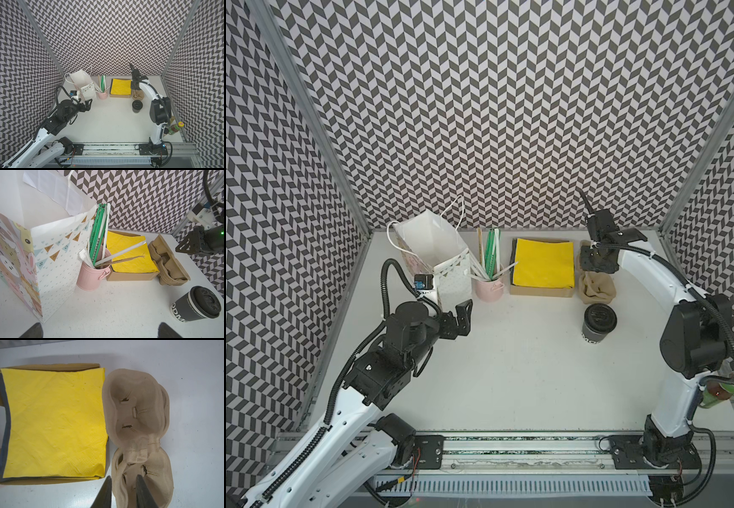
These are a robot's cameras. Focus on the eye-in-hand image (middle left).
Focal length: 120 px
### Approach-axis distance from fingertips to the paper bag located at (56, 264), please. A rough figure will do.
Approximately 10 centimeters

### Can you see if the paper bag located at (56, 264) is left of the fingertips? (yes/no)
Yes

